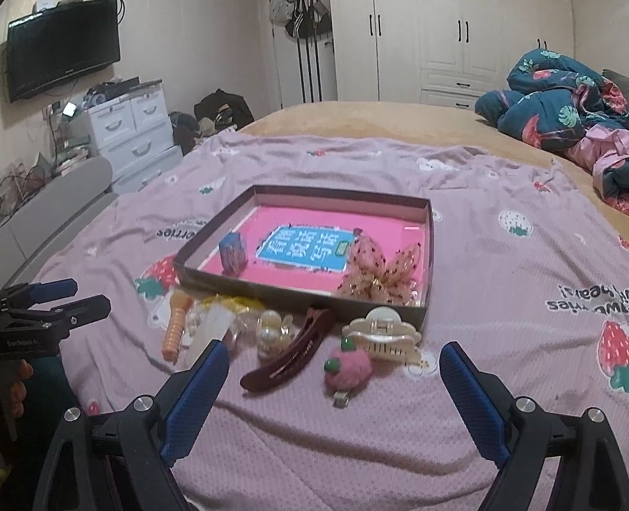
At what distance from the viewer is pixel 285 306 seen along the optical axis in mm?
288

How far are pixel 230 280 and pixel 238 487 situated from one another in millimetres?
205

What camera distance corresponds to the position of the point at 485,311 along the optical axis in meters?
0.262

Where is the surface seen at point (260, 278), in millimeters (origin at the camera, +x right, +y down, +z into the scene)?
(-67, 28, 346)

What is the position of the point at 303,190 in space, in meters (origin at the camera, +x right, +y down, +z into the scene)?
(-0.020, -0.108, 0.467)

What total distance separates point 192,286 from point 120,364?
13.5 cm

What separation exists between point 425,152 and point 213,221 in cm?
51.5

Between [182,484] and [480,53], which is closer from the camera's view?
[182,484]

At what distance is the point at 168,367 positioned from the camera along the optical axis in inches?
9.67

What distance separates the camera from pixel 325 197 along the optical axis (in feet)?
1.504

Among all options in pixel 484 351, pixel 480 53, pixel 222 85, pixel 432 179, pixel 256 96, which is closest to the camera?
pixel 484 351

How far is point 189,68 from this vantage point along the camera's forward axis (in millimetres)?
1846

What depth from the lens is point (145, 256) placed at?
0.410 m

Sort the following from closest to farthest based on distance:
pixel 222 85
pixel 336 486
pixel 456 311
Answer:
pixel 336 486 → pixel 456 311 → pixel 222 85

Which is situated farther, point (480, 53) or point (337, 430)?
point (480, 53)

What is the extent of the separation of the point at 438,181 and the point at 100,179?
4.485 feet

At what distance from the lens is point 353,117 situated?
1123 mm

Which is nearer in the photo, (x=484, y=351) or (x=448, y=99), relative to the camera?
(x=484, y=351)

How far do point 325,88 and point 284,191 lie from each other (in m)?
3.101

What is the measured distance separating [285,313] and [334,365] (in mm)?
94

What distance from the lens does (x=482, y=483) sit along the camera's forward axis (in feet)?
0.422

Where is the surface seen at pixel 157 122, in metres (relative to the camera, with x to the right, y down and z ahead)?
(-0.928, -0.782, 1.353)

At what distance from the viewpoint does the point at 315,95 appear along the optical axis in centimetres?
305.5
